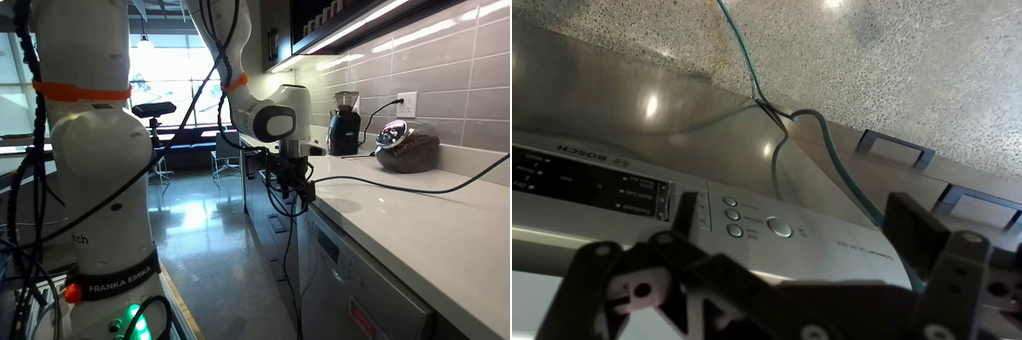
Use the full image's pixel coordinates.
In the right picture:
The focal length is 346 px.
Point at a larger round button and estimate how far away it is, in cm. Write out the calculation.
Pixel: (779, 227)
Endpoints: (767, 219), (791, 234)
Size in the image = sqrt((791 - 767)**2 + (234 - 219)**2) = 28 px
True size ~ 2.2 cm
Depth = focal length * true size / size in the image = 346 * 2.2 / 28 = 27.2 cm
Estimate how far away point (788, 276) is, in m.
0.234
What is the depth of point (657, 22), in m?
0.863
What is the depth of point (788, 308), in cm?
7.5
